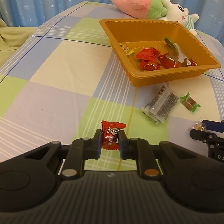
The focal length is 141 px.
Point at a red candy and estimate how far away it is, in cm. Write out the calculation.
Pixel: (111, 136)
Edges: (110, 150), (113, 121)
Span in the image = √((113 - 110)² + (150 - 121)²) = 29 px
Real span ≈ 3.3 cm
Distance from the camera = focal length · real span / span in the image = 141 · 3.3 / 29 = 16.0 cm
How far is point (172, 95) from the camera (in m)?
0.25
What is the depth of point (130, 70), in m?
0.22
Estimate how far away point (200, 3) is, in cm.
53.4
